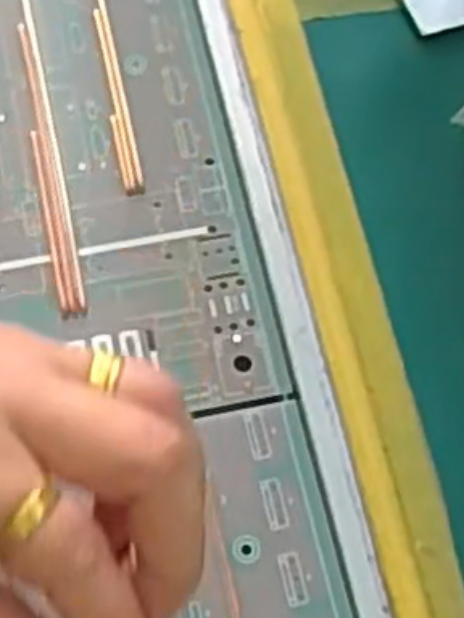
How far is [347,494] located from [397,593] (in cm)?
3.3

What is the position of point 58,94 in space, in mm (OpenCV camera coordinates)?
(-64, -80, 382)

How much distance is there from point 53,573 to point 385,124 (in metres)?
0.224

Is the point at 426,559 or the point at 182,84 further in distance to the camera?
the point at 182,84

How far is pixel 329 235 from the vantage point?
0.360m

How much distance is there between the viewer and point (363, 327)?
34.3 cm

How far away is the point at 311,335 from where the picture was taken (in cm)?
34.9

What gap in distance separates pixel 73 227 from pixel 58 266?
0.015m

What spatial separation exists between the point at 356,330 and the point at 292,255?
0.122 ft

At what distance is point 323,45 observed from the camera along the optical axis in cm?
38.7

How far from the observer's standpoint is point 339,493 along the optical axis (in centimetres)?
33.4

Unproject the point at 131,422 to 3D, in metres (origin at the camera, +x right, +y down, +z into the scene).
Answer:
(-0.022, 0.025, 0.225)

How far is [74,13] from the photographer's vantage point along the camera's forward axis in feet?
1.286

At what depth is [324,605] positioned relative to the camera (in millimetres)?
324

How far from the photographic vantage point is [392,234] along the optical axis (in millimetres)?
367

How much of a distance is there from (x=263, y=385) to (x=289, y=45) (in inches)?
5.04

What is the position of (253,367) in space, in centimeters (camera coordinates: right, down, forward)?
(0.7, 2.0, 34.9)

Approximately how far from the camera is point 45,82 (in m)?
0.384

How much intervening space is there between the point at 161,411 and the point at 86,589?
0.136ft

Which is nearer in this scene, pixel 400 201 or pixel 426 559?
pixel 426 559
